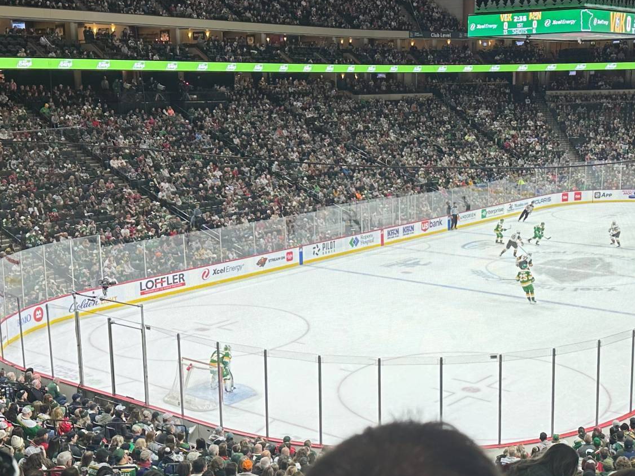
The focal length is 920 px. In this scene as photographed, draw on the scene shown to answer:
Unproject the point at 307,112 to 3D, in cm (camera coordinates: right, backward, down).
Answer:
(-46, -4633, -633)

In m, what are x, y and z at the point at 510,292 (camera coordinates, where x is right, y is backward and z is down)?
(5.52, -25.79, 1.55)

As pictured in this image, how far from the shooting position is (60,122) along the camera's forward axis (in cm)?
3635

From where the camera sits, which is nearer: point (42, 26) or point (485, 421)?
point (485, 421)

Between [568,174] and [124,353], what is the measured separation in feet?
71.3

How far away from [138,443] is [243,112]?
32325 mm

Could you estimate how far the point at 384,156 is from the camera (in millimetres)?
45019

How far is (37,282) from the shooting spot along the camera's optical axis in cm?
2051

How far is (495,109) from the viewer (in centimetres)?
5575

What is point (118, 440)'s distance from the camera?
1233 cm

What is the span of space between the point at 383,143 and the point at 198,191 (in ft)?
46.7

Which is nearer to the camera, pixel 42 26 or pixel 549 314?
pixel 549 314

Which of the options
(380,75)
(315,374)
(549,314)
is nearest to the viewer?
(315,374)

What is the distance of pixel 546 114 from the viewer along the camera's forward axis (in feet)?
184

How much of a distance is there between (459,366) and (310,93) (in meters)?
32.9

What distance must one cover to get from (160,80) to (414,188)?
573 inches

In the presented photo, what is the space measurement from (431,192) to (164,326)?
50.0 feet

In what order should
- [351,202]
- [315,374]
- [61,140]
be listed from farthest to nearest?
[351,202]
[61,140]
[315,374]

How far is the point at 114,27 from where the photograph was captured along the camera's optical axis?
4546 centimetres

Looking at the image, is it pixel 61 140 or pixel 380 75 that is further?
pixel 380 75

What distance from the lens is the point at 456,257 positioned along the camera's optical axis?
99.7 ft

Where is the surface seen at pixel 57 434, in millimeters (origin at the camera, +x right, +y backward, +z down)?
(-3564, -12763, 2708)

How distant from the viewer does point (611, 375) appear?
15921 mm
